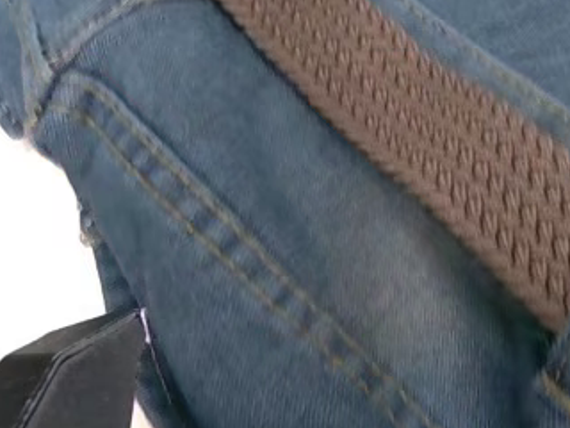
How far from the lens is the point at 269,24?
16.5 cm

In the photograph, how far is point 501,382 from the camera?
120 millimetres

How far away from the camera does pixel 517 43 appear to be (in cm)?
15.7

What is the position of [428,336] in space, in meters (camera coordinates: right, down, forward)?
(0.027, 0.023, 0.126)

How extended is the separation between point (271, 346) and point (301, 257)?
1.9cm

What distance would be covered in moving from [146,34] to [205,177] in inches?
1.69

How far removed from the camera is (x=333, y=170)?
5.81 inches

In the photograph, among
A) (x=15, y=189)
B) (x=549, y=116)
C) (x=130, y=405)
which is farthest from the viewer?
(x=15, y=189)

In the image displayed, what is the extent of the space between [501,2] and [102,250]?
4.50 inches

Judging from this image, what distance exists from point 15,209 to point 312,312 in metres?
0.099

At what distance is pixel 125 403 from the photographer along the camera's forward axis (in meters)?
0.096

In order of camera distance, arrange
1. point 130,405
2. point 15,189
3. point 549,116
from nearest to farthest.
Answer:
point 130,405
point 549,116
point 15,189

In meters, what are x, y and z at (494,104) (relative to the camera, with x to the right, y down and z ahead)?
(0.044, -0.023, 0.141)

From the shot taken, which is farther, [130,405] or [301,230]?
[301,230]

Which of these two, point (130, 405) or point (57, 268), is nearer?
point (130, 405)

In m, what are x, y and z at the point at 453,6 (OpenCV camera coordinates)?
(0.041, -0.051, 0.167)

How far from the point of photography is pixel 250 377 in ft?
0.464

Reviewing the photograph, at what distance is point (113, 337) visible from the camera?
0.299ft

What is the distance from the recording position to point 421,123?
0.470 ft

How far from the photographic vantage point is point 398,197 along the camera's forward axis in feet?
0.459

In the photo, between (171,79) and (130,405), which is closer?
(130,405)

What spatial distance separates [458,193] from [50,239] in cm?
11.1

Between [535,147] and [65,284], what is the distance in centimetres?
12.2
